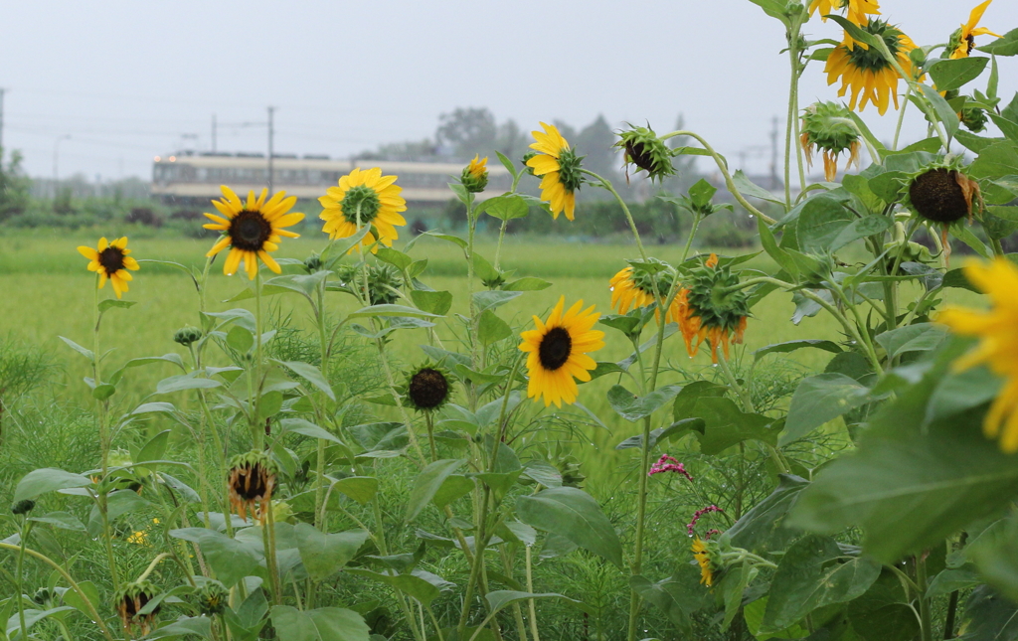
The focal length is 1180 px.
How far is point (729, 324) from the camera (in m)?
1.39
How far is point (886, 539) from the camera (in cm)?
82.2
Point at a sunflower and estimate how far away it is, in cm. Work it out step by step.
Pixel: (561, 352)
Edges: (545, 406), (581, 300)
Size in pixels = √((581 − 545)² + (406 − 300)²) = 112 px
True size ≈ 14.2 cm
Depth = focal length × true size ÷ size in pixels = 1180 × 14.2 ÷ 112 = 149.6 cm
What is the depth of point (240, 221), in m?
1.34
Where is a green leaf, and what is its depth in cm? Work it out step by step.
Pixel: (814, 581)
Edges: (760, 629), (864, 557)
Size in pixels = √((864 − 760)² + (629 − 557)²) = 126 px
True size ≈ 15.1 cm
Depth = focal length × true size ÷ size in pixels = 1180 × 15.1 ÷ 126 = 141.4 cm
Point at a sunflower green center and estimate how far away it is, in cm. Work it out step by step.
Pixel: (872, 53)
Edges: (856, 69), (893, 27)
Size in pixels = √((893 − 856)² + (69 − 27)²) = 56 px
True size ≈ 7.9 cm
Depth = focal length × true size ÷ size in pixels = 1180 × 7.9 ÷ 56 = 166.5 cm
